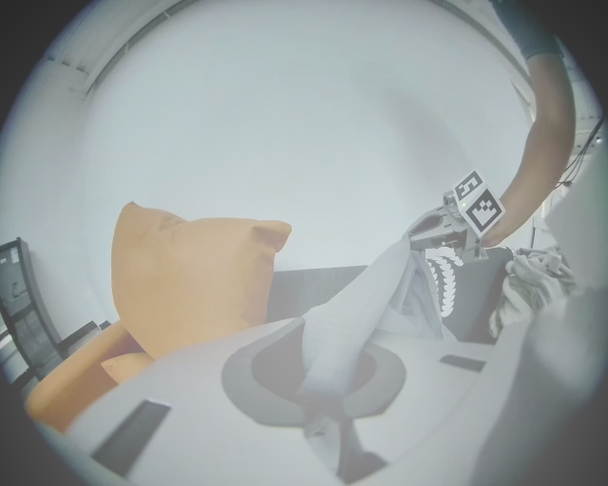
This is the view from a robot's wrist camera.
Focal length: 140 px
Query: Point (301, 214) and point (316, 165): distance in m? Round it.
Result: 0.13 meters
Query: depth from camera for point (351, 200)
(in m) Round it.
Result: 0.34 meters
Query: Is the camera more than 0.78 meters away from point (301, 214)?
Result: no
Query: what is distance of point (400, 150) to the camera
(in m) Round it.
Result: 0.33 meters
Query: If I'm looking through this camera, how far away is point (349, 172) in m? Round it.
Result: 0.33 meters
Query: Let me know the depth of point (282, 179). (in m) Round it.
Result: 0.33 meters
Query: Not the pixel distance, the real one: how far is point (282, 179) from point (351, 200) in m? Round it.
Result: 0.18 meters
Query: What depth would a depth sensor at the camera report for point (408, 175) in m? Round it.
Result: 0.34 meters
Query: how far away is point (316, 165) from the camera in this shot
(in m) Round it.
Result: 0.33 meters
